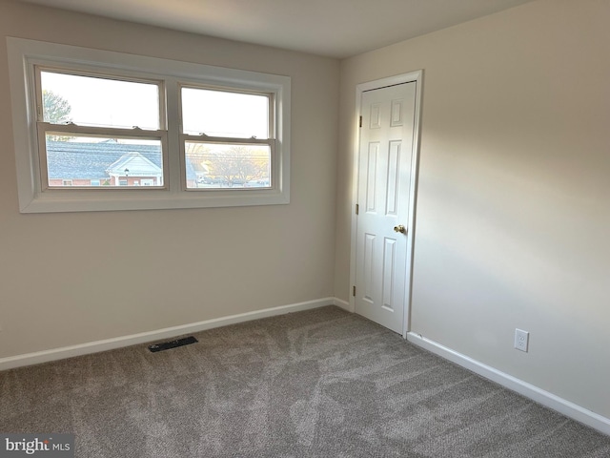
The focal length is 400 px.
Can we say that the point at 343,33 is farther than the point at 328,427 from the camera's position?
Yes

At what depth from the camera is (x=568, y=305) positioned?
232 cm

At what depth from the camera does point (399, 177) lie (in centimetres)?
332

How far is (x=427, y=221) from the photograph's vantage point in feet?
10.2

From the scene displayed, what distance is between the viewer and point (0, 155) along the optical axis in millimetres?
2598

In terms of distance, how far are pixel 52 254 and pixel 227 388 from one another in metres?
1.56

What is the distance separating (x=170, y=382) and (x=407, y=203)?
220 centimetres

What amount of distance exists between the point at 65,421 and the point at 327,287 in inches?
100

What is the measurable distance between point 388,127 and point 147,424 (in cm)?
276

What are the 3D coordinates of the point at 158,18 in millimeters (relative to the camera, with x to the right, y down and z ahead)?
(-1022, -1468, 2801)

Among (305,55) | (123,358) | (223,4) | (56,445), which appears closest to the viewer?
(56,445)

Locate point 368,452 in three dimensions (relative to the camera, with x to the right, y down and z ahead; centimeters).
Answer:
(32, 112, 200)

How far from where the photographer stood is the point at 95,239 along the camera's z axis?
297 cm

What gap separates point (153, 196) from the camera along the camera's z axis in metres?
3.16

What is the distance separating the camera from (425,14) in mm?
2625

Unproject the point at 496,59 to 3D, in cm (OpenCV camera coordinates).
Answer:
(123, -109, 259)

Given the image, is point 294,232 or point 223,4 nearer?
point 223,4

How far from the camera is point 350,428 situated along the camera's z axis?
2.19 m

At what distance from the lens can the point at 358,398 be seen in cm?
248

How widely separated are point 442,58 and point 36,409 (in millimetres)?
3469

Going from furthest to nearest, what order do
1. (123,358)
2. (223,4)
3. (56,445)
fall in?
(123,358) → (223,4) → (56,445)

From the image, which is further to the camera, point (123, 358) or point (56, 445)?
point (123, 358)

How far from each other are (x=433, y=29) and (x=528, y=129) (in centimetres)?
105
